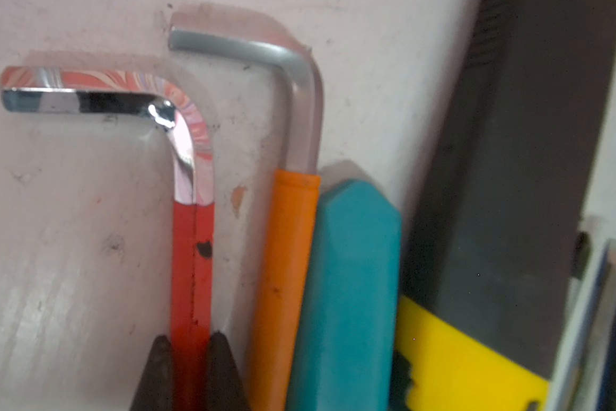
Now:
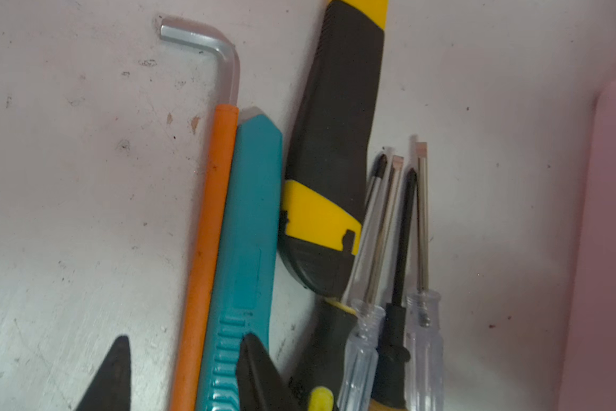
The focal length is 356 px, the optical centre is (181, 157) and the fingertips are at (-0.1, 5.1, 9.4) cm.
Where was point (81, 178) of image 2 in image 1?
[45, 306]
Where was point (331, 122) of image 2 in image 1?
[510, 201]
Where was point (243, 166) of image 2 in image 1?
[327, 283]
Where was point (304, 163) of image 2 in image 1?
[450, 283]
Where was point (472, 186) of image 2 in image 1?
out of view
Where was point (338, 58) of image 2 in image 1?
[529, 68]
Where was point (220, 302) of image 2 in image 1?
out of view
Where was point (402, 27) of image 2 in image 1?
out of view
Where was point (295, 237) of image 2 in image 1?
out of view
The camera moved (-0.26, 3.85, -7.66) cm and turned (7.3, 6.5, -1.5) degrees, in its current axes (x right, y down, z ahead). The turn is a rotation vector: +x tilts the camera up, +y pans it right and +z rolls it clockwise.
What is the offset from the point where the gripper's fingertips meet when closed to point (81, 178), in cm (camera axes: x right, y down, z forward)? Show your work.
In image 1: (45, 306)
Lens distortion: small
Without the rotation = (45, 306) rotated by (-7.3, -6.5, 1.5) degrees = (-20, 368)
Parallax in y = 368 − 178 = 190 px
Pixels from centre = 368 − 157 = 211 px
Depth = (focal length × move down − pixels from centre × move ahead) ÷ parallax = (356 × 3.85 − 211 × (-7.66)) ÷ 190 = (1370.6 − (-1616.26)) ÷ 190 = 2986.86 ÷ 190 = 15.7 cm
Right of the camera = (x − centre x) × depth ÷ focal length = (81 − 181) × 15.7 ÷ 356 = -4.4 cm
Down from the camera = (y − centre y) × depth ÷ focal length = (178 − 157) × 15.7 ÷ 356 = 0.9 cm
Offset = (right, down, depth) − fingertips = (-4.4, 0.9, 15.7) − (-0.1, 5.1, 9.4) = (-4.3, -4.2, 6.3) cm
Between the fingers? no
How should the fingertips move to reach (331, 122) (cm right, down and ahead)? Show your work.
In image 1: (510, 201)
Lens distortion: small
Without the rotation = (510, 201) rotated by (-7.3, -6.5, 1.5) degrees = (447, 249)
Parallax in y = 249 − 122 = 127 px
Pixels from centre = 249 − 157 = 92 px
Depth = (focal length × move down − pixels from centre × move ahead) ÷ parallax = (356 × 3.85 − 92 × (-7.66)) ÷ 127 = (1370.6 − (-704.72)) ÷ 127 = 2075.32 ÷ 127 = 16.3 cm
Right of the camera = (x − centre x) × depth ÷ focal length = (331 − 181) × 16.3 ÷ 356 = 6.9 cm
Down from the camera = (y − centre y) × depth ÷ focal length = (122 − 157) × 16.3 ÷ 356 = -1.6 cm
Offset = (right, down, depth) − fingertips = (6.9, -1.6, 16.3) − (-0.1, 5.1, 9.4) = (7.0, -6.7, 6.9) cm
Between the fingers? no
